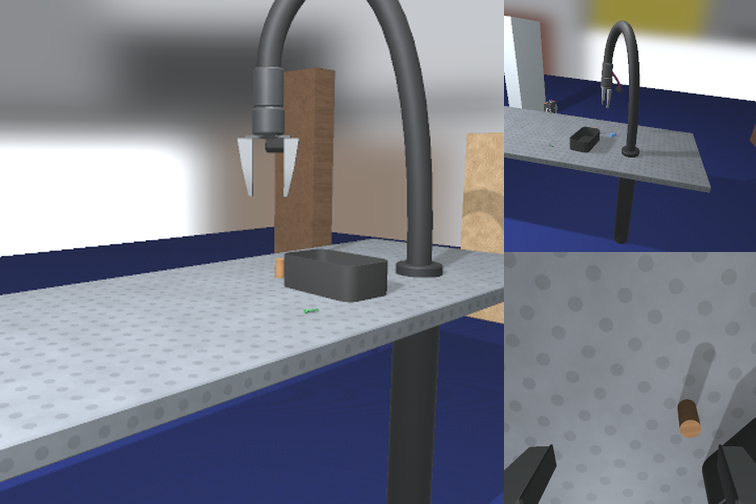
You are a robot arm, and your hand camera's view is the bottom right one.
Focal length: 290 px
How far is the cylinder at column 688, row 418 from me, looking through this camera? About 23.3 centimeters from the camera.
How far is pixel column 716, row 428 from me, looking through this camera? About 27.3 centimeters from the camera.
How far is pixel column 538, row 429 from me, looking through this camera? About 29.2 centimeters from the camera.
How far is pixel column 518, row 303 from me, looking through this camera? About 24.2 centimeters from the camera.
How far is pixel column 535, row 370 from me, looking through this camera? About 26.6 centimeters from the camera.
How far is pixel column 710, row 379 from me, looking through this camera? About 25.3 centimeters from the camera.
